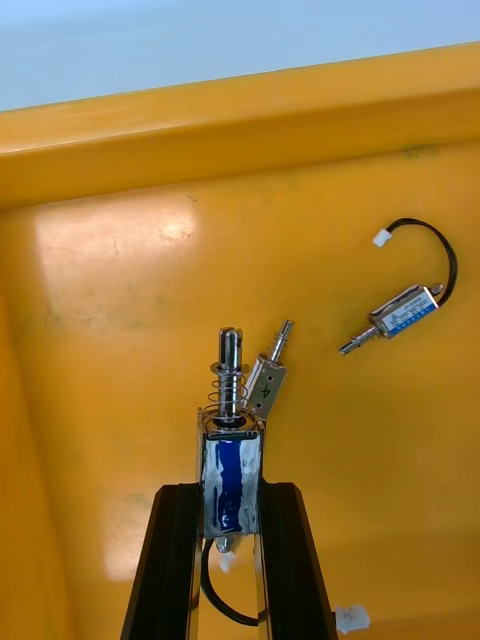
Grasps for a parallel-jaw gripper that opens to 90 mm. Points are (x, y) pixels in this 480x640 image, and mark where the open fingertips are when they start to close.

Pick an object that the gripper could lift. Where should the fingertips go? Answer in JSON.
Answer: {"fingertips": [[360, 293], [396, 349]]}

